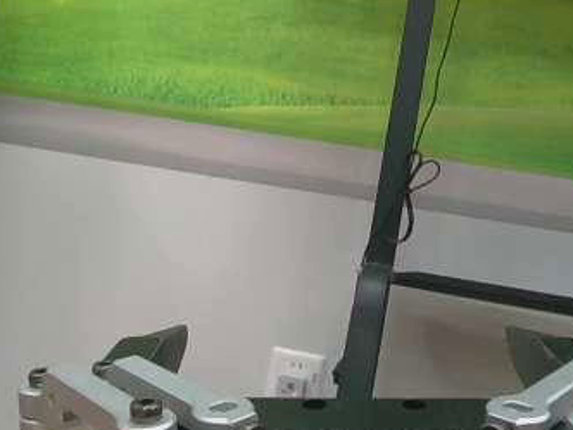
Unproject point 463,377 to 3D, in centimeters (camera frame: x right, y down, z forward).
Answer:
(27.8, 25.4, 106.2)

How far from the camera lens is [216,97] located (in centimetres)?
114.9

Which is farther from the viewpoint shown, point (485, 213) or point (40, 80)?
point (40, 80)

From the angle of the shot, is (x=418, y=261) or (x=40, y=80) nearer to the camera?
(x=418, y=261)

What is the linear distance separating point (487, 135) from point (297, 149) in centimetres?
31.1

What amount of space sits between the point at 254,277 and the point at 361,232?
0.189m

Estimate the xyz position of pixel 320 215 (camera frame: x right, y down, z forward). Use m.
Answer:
(0.056, 0.000, 1.110)

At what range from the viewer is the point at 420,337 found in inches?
42.32

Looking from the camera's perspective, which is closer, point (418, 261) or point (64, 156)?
point (418, 261)

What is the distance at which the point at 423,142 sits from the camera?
43.24 inches

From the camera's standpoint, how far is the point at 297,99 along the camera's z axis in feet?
3.708

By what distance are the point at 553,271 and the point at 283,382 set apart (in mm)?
457

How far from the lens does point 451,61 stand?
3.618 feet

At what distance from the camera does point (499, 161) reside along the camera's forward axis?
42.48 inches

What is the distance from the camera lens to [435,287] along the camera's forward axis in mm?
788

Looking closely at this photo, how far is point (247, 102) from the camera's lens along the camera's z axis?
3.742ft

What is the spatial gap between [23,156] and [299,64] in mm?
502

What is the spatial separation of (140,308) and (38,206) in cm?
25.1

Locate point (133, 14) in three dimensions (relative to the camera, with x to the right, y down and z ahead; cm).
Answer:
(-26.6, -35.1, 118.0)

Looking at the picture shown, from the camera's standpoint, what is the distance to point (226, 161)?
1137 mm

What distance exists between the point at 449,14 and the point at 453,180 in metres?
0.280
